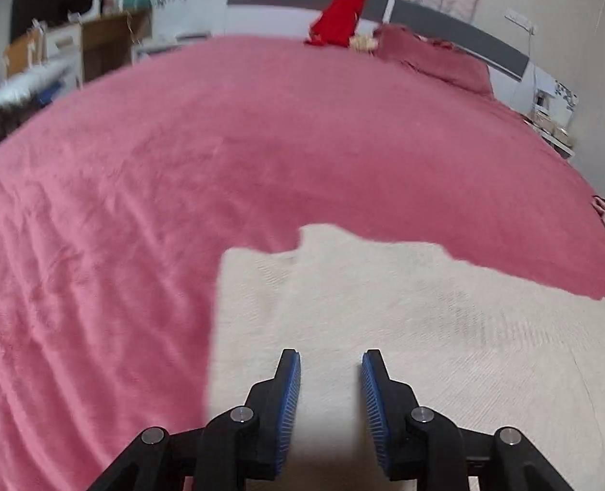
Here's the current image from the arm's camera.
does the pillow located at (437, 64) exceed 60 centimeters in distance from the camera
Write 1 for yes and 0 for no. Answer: 1
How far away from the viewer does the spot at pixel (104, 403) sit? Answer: 12 centimeters
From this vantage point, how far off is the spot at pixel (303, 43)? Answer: 121 centimeters
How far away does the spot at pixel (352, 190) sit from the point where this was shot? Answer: 29 centimeters
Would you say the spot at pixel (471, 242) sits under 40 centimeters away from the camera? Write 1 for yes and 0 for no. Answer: 1
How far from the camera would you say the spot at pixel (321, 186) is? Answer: 29 centimeters
